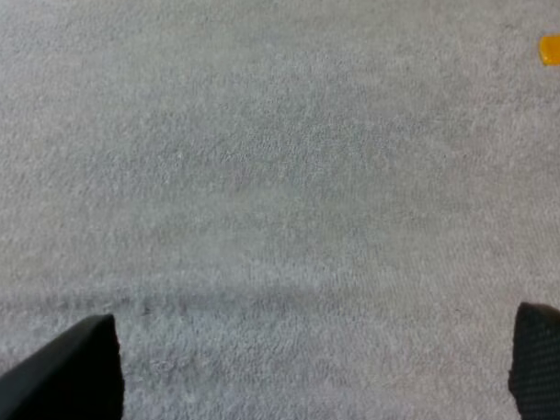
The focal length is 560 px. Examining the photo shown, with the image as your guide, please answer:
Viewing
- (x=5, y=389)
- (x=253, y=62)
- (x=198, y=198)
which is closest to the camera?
(x=5, y=389)

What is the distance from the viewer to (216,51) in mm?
429

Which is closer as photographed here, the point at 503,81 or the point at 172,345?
the point at 172,345

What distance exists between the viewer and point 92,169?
381 mm

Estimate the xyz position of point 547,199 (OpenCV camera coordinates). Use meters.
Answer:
(0.143, -0.005, 0.300)

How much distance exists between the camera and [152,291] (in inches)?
12.32

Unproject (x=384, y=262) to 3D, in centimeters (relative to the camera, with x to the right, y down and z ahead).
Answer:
(5.6, 2.8, 29.6)

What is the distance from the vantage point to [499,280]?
0.913ft

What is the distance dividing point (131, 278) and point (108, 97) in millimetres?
164

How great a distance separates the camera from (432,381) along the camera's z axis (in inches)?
10.09

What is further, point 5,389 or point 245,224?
point 245,224

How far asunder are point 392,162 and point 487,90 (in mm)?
81

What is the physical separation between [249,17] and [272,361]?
0.283 metres

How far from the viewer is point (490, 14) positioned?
1.296ft

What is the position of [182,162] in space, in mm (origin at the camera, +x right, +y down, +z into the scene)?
(-64, -31, 368)

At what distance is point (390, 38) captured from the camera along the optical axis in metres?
0.401

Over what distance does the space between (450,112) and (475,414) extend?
0.604ft

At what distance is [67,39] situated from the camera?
0.477 m

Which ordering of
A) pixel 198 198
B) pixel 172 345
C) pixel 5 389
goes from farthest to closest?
pixel 198 198 → pixel 172 345 → pixel 5 389

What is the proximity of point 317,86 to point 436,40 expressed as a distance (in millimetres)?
88

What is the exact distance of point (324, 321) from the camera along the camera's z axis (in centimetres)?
28.4

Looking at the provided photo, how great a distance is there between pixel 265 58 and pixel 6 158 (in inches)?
7.80

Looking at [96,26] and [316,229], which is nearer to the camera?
[316,229]
